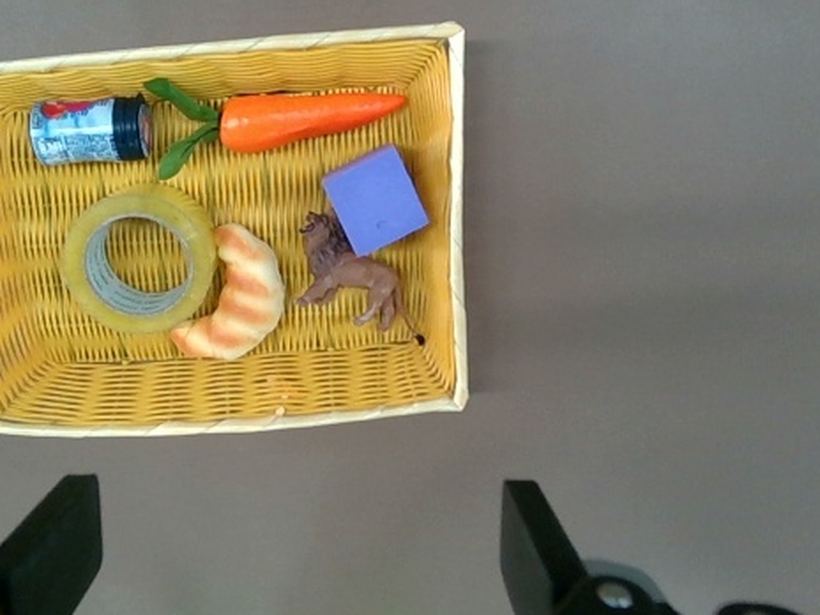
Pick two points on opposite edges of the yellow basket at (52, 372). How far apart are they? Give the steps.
Real size ≈ 29.0 cm
Edge pixels: (182, 47), (217, 430)
Size in the image = √((217 − 182)² + (430 − 47)²) = 385 px
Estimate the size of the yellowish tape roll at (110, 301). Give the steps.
Real size ≈ 11.7 cm
Edge pixels: (60, 258), (216, 258)
Size in the image = 216 − 60 = 156 px
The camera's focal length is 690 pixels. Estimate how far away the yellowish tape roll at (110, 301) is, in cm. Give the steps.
Depth = focal length × real size / size in the image = 690 × 11.7 / 156 = 51.7 cm
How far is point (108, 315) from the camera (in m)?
0.530
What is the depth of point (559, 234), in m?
0.570
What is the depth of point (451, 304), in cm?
51.5
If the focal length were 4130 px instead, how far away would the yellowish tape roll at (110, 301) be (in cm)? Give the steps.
Depth = focal length × real size / size in the image = 4130 × 11.7 / 156 = 309.8 cm
